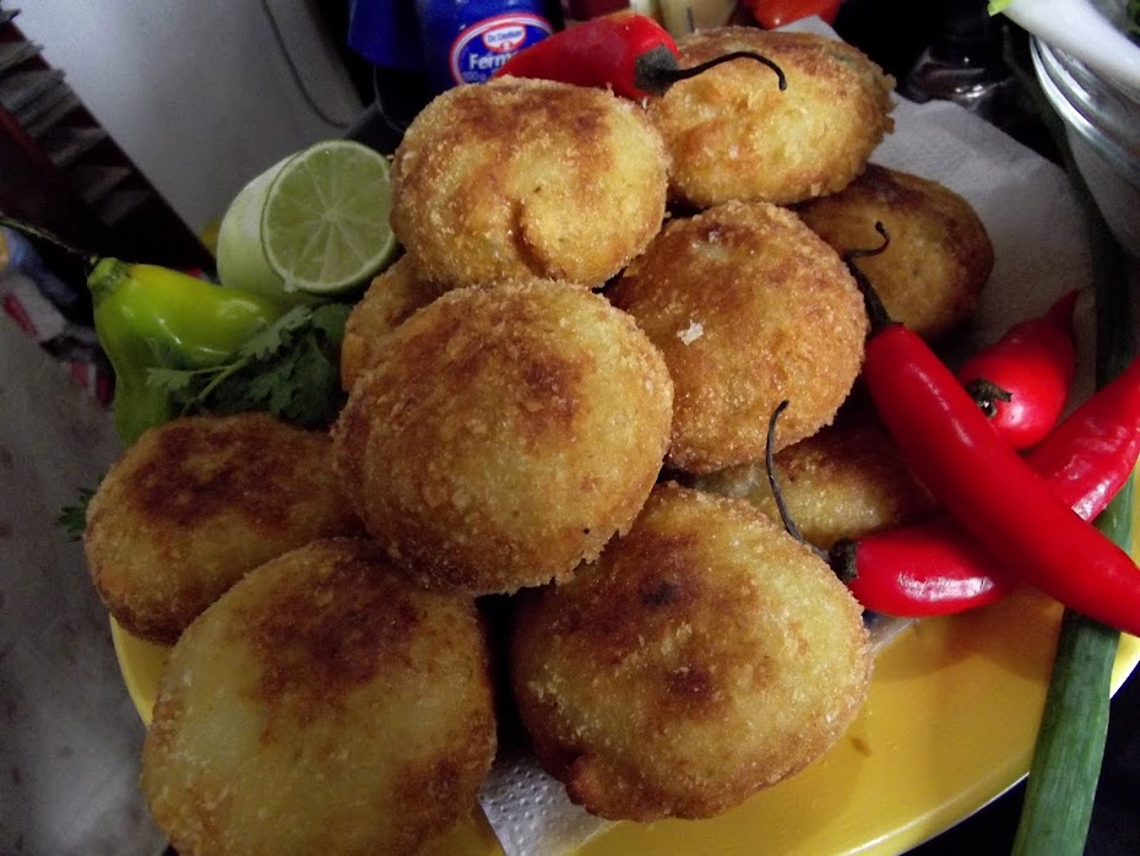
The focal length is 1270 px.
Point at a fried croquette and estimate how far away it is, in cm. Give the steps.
Position in the image: (688, 662)
Edges: (526, 729), (850, 594)
Apparent size = √((850 - 526)² + (729 - 594)²) = 351 px
Real size ≈ 6.9 cm
Depth = focal length × real size / apparent size = 1270 × 6.9 / 351 = 25.0 cm
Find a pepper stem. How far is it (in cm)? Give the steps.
Position in the image: (776, 485)
Edges: (772, 411), (824, 561)
Apparent size = √((824 - 772)² + (561 - 411)²) = 159 px
Real size ≈ 3.3 cm
Depth = focal length × real size / apparent size = 1270 × 3.3 / 159 = 26.4 cm
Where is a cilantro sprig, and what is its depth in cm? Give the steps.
Position in the image: (270, 372)
Edges: (172, 399), (338, 352)
Apparent size = √((338 - 172)² + (399 - 352)²) = 173 px
Real size ≈ 4.6 cm
Depth = focal length × real size / apparent size = 1270 × 4.6 / 173 = 33.8 cm
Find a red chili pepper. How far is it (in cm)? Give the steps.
Position in the image: (614, 57)
Edges: (511, 57), (779, 66)
Apparent size = √((779 - 511)² + (66 - 57)²) = 268 px
Real size ≈ 6.5 cm
Depth = focal length × real size / apparent size = 1270 × 6.5 / 268 = 30.8 cm
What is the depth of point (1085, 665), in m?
0.256
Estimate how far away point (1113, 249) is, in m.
0.303
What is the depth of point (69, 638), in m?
0.487
